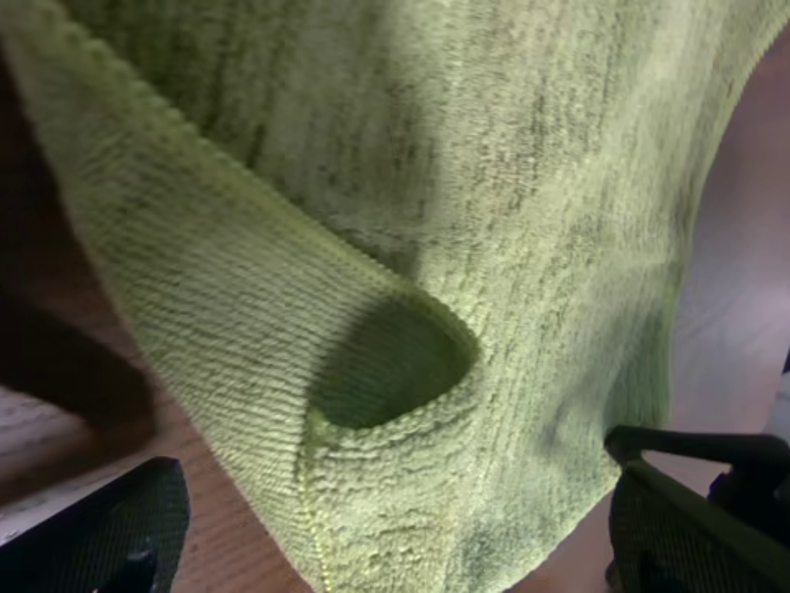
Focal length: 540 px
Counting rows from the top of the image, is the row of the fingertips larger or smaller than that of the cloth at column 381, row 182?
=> larger
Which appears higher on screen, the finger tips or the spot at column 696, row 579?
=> the finger tips
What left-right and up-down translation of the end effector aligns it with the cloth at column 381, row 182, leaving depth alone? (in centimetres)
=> left 0.2 cm / up 4.1 cm
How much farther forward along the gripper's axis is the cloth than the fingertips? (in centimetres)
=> 5.5 cm
